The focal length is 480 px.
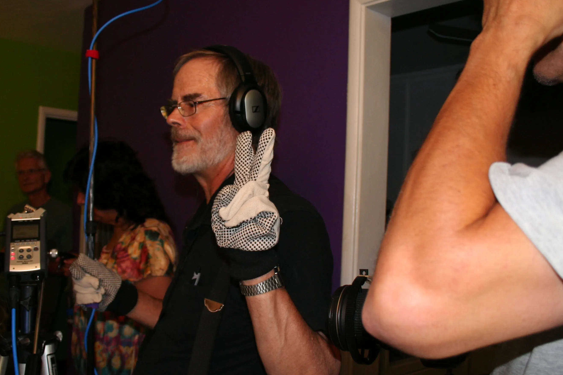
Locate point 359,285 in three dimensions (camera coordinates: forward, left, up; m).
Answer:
(0.78, -0.12, -0.16)

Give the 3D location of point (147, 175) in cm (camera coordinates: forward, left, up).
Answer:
(267, 76, 7)

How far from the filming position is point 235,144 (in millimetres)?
1499

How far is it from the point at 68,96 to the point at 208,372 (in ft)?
14.9

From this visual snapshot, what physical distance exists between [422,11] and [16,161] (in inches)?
131

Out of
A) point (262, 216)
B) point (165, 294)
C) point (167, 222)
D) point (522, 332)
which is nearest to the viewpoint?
point (522, 332)

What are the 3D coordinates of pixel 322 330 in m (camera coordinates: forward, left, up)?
(1.06, -0.09, -0.31)

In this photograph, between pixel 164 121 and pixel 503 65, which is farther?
pixel 164 121

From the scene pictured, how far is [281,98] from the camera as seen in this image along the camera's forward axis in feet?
5.64

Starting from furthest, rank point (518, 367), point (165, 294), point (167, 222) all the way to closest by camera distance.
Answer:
1. point (167, 222)
2. point (165, 294)
3. point (518, 367)

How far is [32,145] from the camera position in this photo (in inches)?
183

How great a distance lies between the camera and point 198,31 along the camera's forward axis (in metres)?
2.57

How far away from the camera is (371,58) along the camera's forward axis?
5.99 ft

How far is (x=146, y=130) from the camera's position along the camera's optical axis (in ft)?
9.62

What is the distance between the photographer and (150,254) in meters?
1.96

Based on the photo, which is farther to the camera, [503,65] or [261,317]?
[261,317]

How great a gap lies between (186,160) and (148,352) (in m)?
0.58

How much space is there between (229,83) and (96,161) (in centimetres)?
107

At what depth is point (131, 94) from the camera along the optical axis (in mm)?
3073

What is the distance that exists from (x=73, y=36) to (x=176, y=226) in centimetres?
271

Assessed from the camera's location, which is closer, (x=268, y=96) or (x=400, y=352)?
(x=400, y=352)

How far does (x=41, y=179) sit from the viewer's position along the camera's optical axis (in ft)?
12.5

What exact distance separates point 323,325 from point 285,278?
14 centimetres
